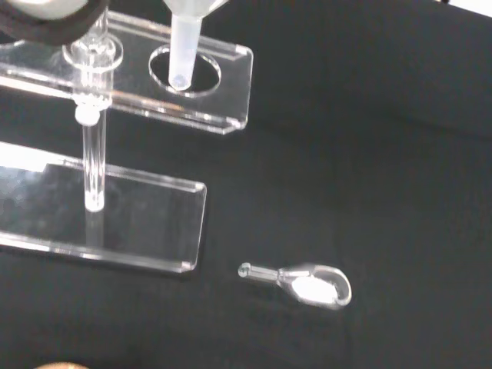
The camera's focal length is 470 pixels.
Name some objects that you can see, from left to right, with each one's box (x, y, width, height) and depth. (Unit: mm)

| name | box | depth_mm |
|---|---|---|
| clear glass tube | [82, 110, 25, 102] | 351 |
| clear glass dropper bulb | [238, 263, 114, 47] | 436 |
| clear glass tube | [238, 263, 41, 21] | 429 |

